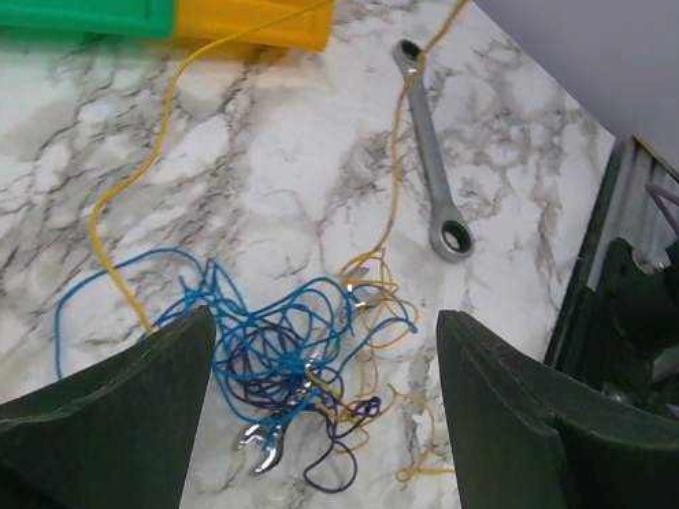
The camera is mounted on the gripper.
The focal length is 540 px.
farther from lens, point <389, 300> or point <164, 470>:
point <389, 300>
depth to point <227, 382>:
0.287 m
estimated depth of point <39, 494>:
0.069 m
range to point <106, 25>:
0.322 m
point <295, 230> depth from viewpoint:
0.355 m
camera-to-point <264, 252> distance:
0.336 m
